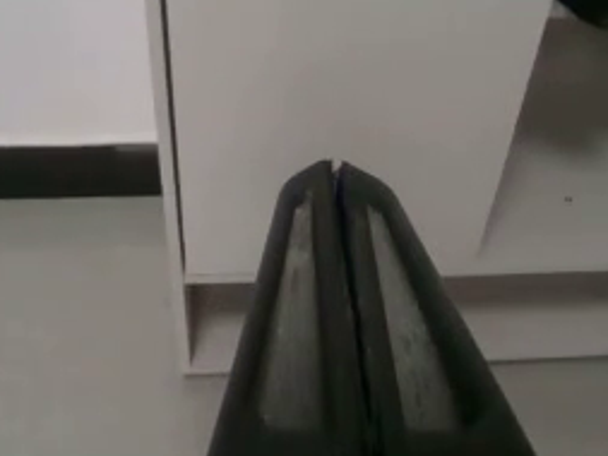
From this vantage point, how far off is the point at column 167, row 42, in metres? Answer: ~0.429 metres
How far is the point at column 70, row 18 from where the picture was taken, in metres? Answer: ~0.689 metres
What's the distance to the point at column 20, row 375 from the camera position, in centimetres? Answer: ~67.5 centimetres
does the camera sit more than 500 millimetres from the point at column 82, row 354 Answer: Yep
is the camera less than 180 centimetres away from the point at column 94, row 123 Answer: Yep
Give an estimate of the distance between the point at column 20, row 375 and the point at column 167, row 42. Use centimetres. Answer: ~38.0 centimetres
